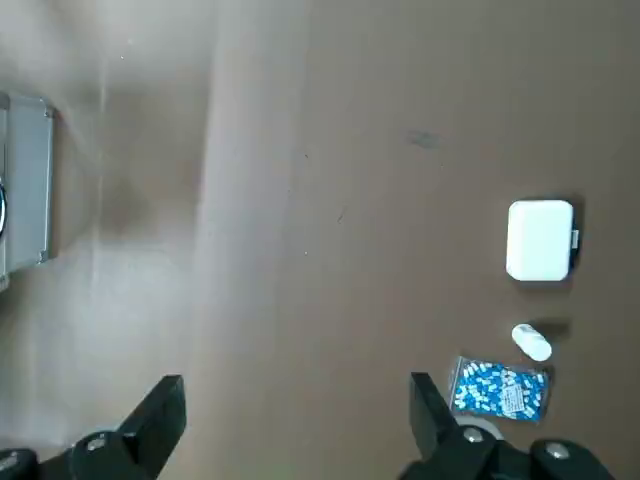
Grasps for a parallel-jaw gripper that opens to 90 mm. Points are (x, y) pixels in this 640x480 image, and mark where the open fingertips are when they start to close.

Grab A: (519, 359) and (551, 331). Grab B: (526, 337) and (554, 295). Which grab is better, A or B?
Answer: A

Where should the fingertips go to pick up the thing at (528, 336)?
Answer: [[516, 353], [544, 328]]

